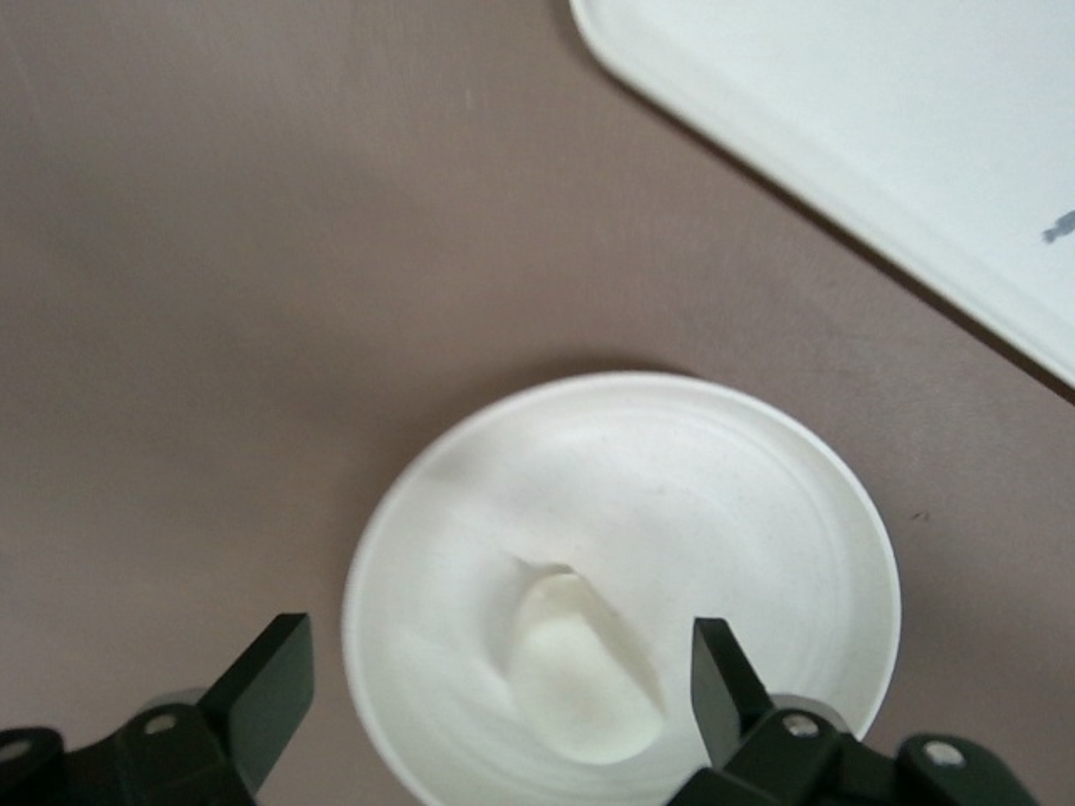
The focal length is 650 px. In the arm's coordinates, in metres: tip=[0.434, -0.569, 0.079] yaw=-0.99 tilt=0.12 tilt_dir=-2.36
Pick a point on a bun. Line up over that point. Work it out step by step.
Bun: pixel (580, 680)
Where the gripper would land: (509, 539)
Gap right in the image ≈ 0.025 m
Gap up in the image ≈ -0.046 m
Image right, in the arm's axes = (cos(yaw), sin(yaw)) = (cos(-0.99), sin(-0.99)) = (0.549, -0.836)
Image up, in the arm's axes = (-sin(yaw), cos(yaw)) = (0.836, 0.549)
Move = gap right × image right + gap up × image up = 0.025 × (0.549, -0.836) + (-0.046) × (0.836, 0.549) = (-0.025, -0.046) m
Target = tip + move = (0.434, -0.569) + (-0.025, -0.046) = (0.409, -0.615) m
Length of the move = √((-0.025)² + (-0.046)²) = 0.052 m
Lined up already (within 0.02 m)? 0.052 ≥ 0.02, so no
